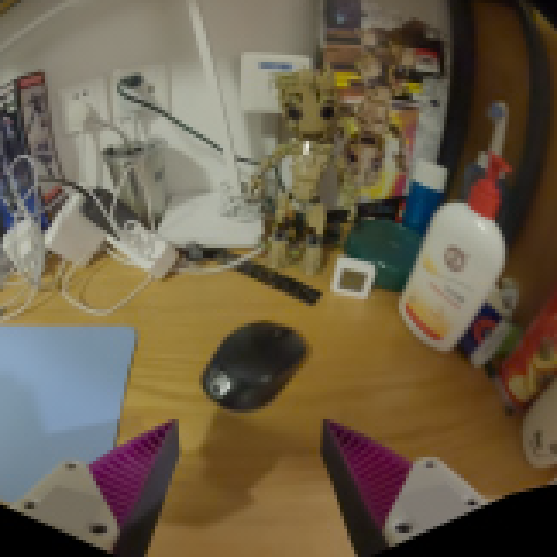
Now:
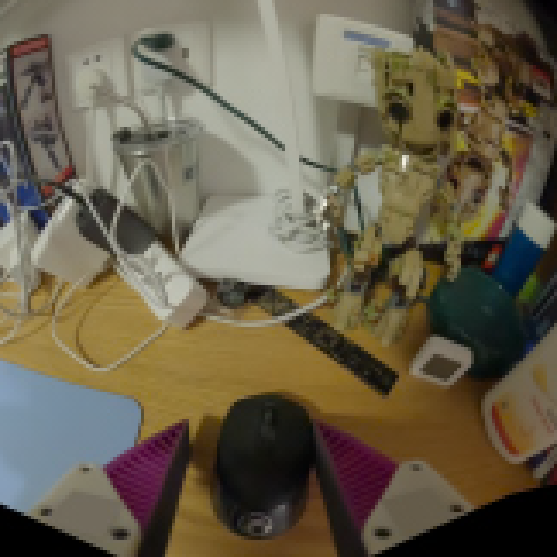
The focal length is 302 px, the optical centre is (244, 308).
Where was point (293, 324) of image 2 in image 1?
[241, 268]
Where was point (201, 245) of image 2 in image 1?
[170, 226]
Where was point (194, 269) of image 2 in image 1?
[167, 239]
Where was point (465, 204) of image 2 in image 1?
[366, 172]
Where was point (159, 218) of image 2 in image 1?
[139, 209]
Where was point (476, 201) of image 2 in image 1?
[375, 168]
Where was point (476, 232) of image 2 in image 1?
[381, 192]
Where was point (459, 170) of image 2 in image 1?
[355, 147]
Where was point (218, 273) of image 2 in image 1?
[183, 241]
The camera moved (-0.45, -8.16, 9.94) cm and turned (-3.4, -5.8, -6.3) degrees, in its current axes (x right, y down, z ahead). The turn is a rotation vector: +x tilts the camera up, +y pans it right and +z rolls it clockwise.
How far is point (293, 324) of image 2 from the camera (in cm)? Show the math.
Match in image 1: (241, 268)
Lens distortion: small
Without the rotation = (241, 268) rotated by (3.4, 5.8, 6.3) degrees = (277, 251)
Disparity in y = 251 - 324 = -73 px
Pixels from centre = 251 - 308 = -57 px
Depth = (focal length * move down - pixels from centre * move ahead) / disparity = (302 * (-8.16) - (-57) * 9.94) / (-73) = (-2464.32 - (-566.58)) / (-73) = -1897.74 / (-73) = 26.0 cm
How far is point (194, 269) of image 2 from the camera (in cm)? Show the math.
Match in image 1: (167, 239)
Lens distortion: small
Without the rotation = (167, 239) rotated by (3.4, 5.8, 6.3) degrees = (207, 215)
Disparity in y = 215 - 269 = -54 px
Pixels from centre = 215 - 308 = -93 px
Depth = (focal length * move down - pixels from centre * move ahead) / disparity = (302 * (-8.16) - (-93) * 9.94) / (-54) = (-2464.32 - (-924.42)) / (-54) = -1539.9 / (-54) = 28.5 cm
